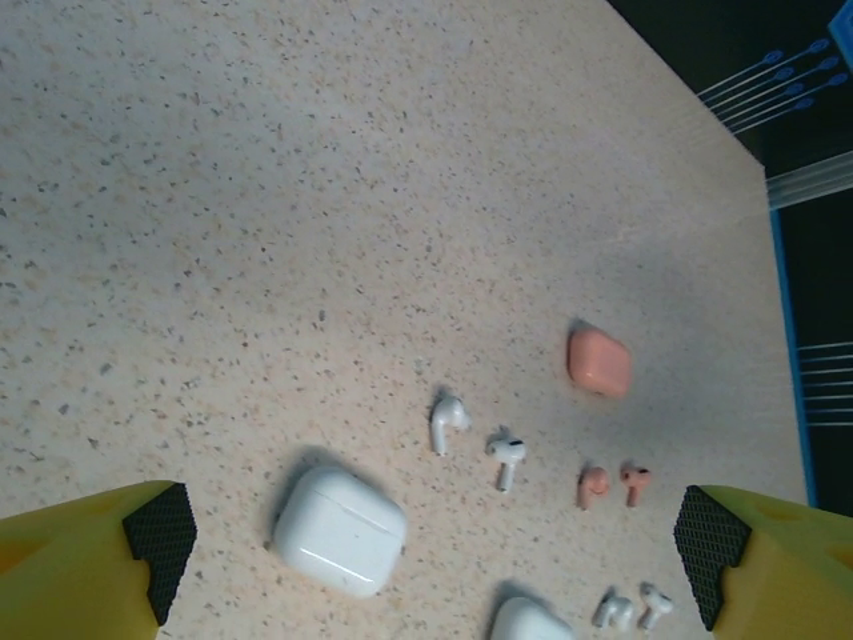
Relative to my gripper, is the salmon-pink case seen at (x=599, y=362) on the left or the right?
Right, that's it.
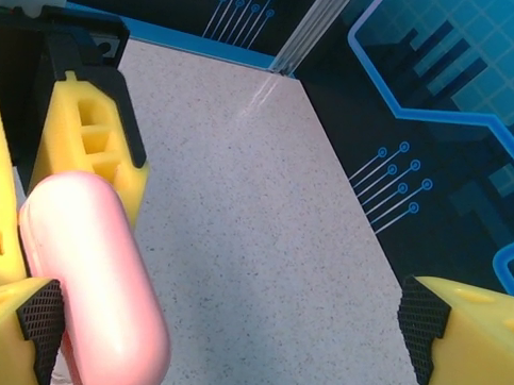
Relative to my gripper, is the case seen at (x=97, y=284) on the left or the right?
Left, that's it.
